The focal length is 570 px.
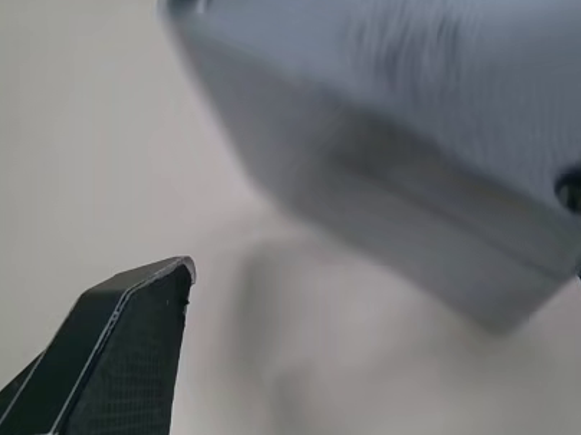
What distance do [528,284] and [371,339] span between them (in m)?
0.038

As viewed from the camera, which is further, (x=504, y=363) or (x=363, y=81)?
(x=504, y=363)

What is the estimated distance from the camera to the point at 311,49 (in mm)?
67

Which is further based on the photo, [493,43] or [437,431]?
[437,431]

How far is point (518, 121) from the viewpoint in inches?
2.45

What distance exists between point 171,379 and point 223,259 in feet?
0.107

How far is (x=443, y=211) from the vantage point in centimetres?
7.6

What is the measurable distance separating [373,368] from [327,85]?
6.2 centimetres

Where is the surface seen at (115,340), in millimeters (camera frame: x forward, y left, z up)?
(71, 21, -15)

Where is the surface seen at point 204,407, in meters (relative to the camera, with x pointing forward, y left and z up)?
(0.110, 0.016, -0.037)

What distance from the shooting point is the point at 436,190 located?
0.237 ft

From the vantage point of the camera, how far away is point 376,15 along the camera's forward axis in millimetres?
68

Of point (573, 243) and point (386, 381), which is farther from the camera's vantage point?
point (386, 381)

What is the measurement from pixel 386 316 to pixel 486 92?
59mm

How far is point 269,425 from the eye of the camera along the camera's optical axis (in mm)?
107

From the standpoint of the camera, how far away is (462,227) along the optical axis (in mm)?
77

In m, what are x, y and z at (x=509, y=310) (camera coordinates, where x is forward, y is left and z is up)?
(0.095, -0.038, -0.016)

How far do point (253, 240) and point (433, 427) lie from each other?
0.173 ft

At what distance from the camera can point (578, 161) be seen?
0.059 meters

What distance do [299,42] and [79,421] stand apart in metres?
0.049

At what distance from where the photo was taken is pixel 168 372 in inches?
3.69
